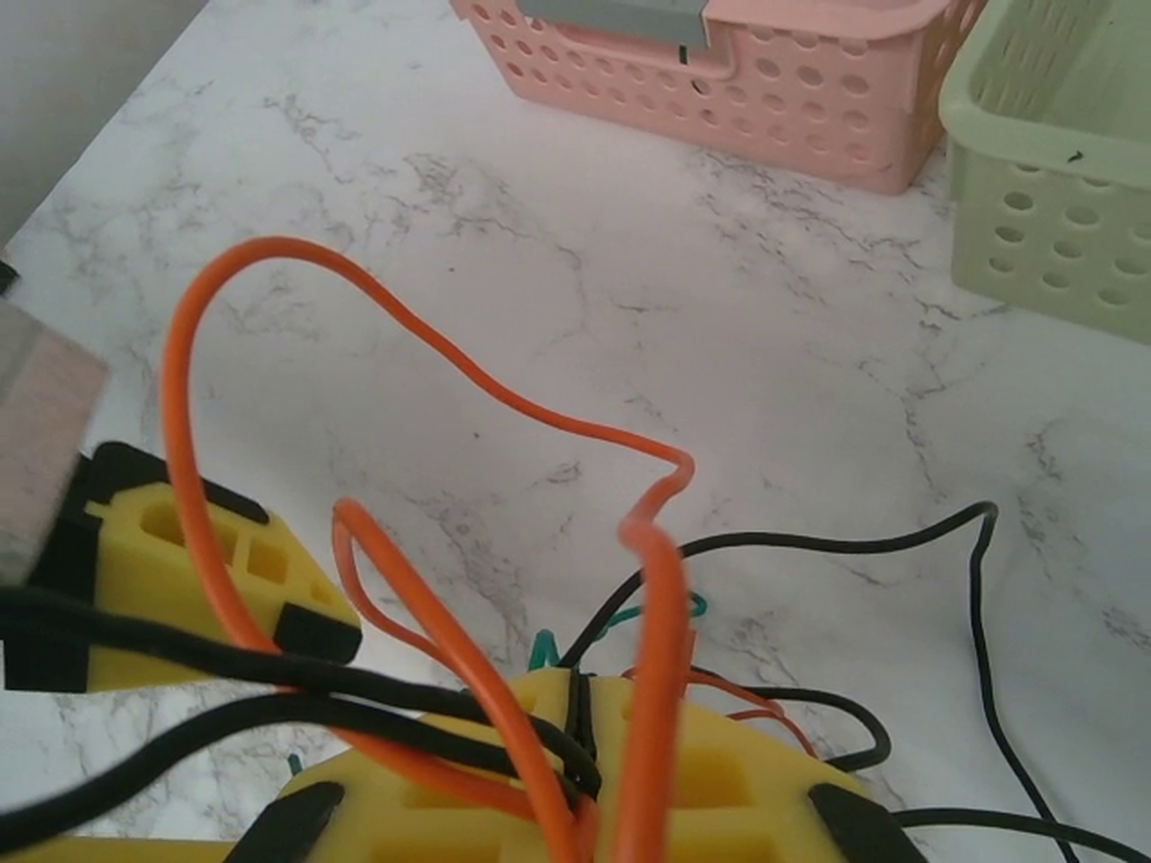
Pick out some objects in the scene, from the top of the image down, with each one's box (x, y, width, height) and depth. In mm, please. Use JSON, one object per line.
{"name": "green plastic basket", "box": [941, 0, 210, 343], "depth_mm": 241}
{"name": "pink plastic basket", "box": [451, 0, 535, 194], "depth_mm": 217}

